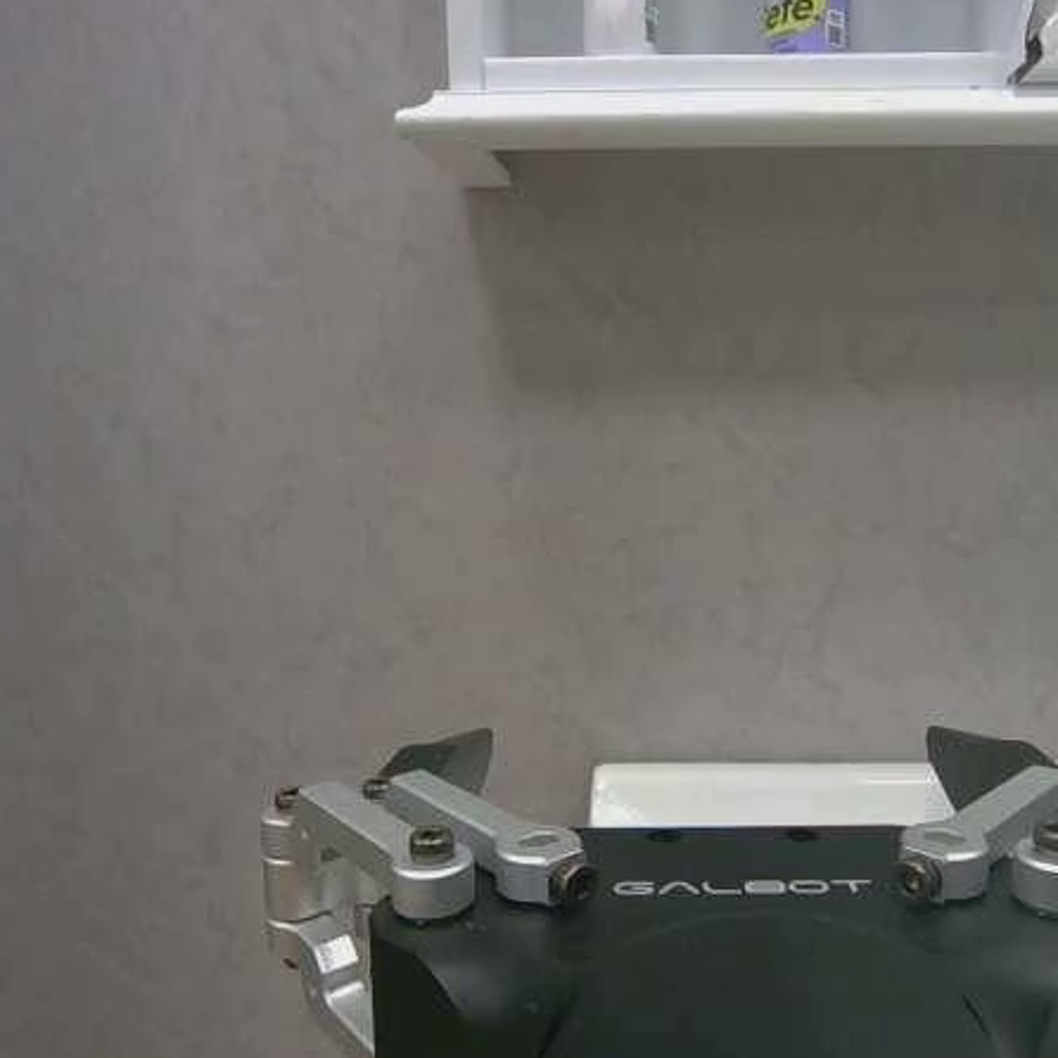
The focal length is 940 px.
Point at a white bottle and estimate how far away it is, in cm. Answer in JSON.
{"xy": [629, 32], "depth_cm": 47.1}
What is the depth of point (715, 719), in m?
0.61
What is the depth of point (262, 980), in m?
0.66
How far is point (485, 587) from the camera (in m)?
0.60
